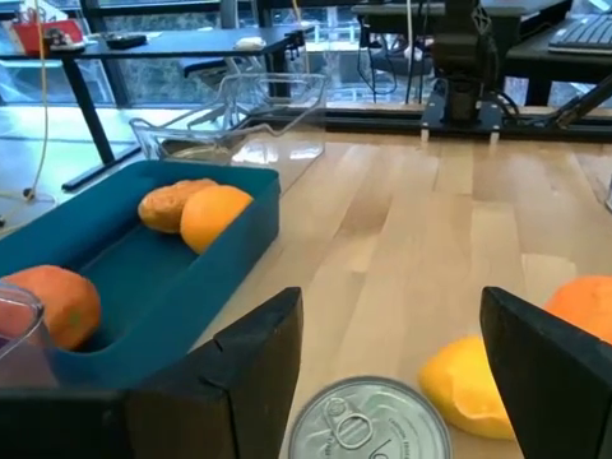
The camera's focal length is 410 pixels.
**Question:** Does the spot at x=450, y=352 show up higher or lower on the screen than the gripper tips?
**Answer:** lower

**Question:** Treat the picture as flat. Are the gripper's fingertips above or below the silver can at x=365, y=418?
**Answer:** above

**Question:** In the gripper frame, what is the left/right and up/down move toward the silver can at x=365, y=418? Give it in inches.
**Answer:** 0.1 in left, 4.7 in down

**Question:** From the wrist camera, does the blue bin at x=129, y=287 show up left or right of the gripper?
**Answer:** left

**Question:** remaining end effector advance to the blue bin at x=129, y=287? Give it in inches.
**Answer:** 9.9 in

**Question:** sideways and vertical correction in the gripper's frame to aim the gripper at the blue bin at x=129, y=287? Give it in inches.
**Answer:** 8.7 in left, 5.0 in down

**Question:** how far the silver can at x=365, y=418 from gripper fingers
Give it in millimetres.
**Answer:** 147 mm

